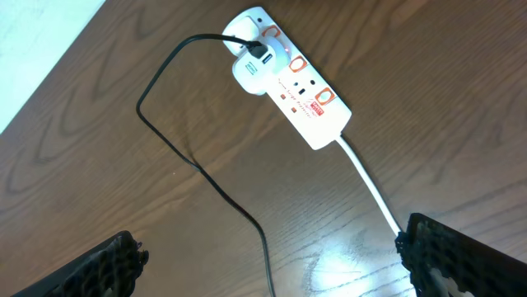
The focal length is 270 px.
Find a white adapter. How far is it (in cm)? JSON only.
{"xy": [277, 73], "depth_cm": 31.7}
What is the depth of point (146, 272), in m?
0.456
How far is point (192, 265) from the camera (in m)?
0.428
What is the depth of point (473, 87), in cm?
29.9
